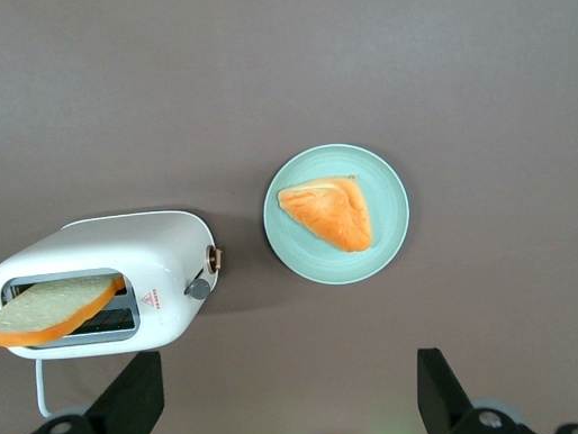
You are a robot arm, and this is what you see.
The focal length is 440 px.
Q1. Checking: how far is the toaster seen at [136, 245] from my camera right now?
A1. about 48.9 centimetres

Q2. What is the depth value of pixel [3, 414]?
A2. about 74.7 centimetres

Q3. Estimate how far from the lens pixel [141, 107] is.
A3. about 59.9 centimetres

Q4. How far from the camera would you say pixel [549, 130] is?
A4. about 56.2 centimetres

